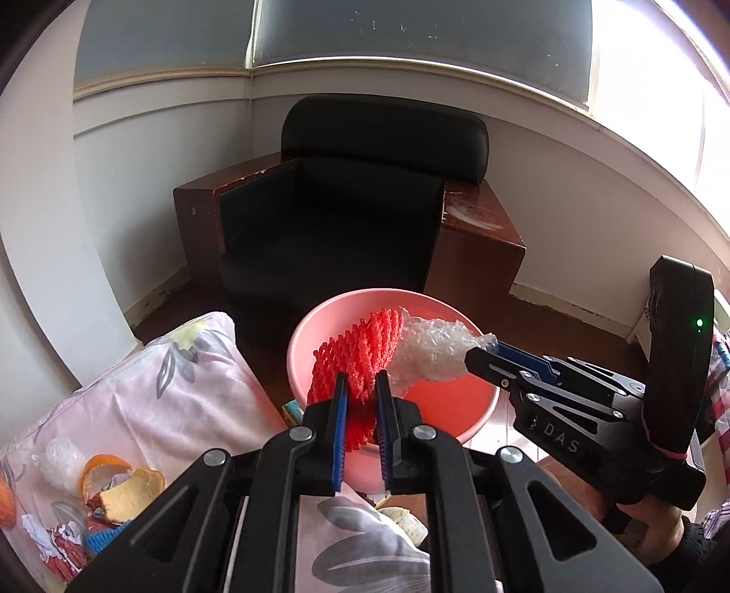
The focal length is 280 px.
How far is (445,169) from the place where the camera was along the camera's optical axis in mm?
876

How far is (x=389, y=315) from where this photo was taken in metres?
0.180

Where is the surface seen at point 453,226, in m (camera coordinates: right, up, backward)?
(0.169, 0.156, -0.494)

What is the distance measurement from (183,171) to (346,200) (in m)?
0.750

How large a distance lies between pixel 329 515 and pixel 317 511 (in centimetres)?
1.0

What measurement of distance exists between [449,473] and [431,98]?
3.992ft

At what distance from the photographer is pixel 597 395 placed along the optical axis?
0.132 meters

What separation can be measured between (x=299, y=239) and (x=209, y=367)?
1.930 ft

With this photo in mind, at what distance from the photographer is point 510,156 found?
0.918 meters

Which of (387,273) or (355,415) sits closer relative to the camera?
(355,415)

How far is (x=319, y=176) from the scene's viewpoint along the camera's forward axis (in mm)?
951

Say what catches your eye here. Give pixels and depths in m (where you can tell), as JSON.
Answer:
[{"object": "floral cloth", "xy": [183, 402], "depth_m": 0.242}, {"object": "red foam net", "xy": [361, 356]}, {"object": "pink bin", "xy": [456, 402]}]

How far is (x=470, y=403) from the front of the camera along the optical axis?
0.937 feet

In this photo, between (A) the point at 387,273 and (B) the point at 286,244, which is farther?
(B) the point at 286,244

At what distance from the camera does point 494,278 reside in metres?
0.523

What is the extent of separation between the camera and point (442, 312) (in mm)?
355

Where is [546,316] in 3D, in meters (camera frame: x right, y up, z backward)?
(0.939, -0.036, -1.221)
